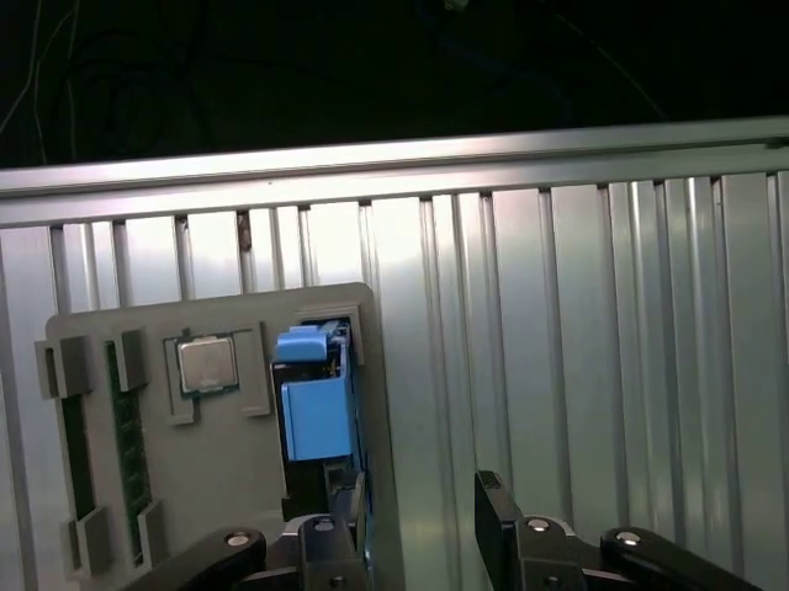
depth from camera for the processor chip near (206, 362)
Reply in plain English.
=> In camera coordinates, the processor chip near (206, 362) has a depth of 29.9 cm.
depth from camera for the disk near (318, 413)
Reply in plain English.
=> In camera coordinates, the disk near (318, 413) has a depth of 16.0 cm.
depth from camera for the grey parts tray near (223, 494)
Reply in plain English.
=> In camera coordinates, the grey parts tray near (223, 494) has a depth of 31.1 cm.
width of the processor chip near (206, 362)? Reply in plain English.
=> Side to side, the width of the processor chip near (206, 362) is about 3.3 cm.
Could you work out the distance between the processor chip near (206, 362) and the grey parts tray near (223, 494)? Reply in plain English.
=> The distance separating the processor chip near (206, 362) and the grey parts tray near (223, 494) is roughly 8.7 cm.
